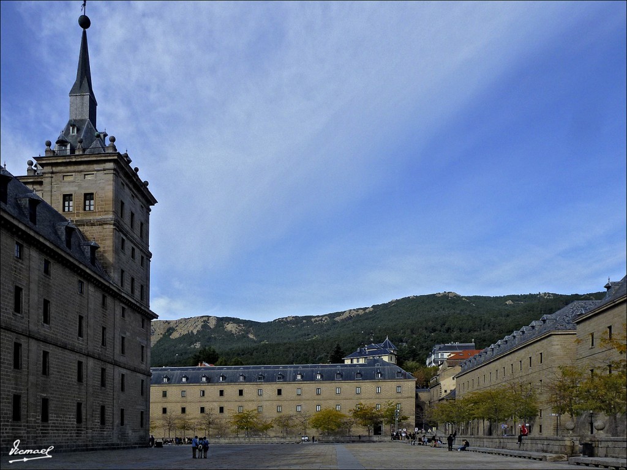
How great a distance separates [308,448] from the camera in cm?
5484

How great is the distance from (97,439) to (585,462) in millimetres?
31694

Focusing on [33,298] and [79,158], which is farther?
[79,158]

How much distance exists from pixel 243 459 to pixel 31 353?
1283 centimetres

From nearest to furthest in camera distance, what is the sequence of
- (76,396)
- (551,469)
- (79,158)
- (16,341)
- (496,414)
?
1. (551,469)
2. (16,341)
3. (76,396)
4. (79,158)
5. (496,414)

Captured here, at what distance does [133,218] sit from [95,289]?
38.6ft

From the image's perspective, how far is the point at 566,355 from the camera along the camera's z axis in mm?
57656

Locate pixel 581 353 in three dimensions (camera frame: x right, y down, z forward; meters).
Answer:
(21.24, 9.39, 54.09)

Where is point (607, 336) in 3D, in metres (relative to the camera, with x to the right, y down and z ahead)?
(20.40, 7.03, 47.31)

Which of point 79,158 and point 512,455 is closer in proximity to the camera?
point 512,455

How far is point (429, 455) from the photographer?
135 ft

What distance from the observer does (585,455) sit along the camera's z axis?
32.2 m

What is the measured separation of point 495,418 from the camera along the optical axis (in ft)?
224

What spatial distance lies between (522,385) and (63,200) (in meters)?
44.1

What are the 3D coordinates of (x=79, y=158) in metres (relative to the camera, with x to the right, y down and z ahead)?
(-18.01, -5.91, 52.47)

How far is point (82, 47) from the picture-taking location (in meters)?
60.1

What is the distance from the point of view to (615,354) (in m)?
46.1

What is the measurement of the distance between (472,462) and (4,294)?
948 inches

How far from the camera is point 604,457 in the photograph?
1208 inches

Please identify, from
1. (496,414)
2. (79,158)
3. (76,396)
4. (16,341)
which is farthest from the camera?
(496,414)

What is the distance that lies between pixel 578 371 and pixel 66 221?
37.3 metres

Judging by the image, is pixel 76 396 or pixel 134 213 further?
pixel 134 213

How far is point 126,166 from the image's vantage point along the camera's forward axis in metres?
54.3
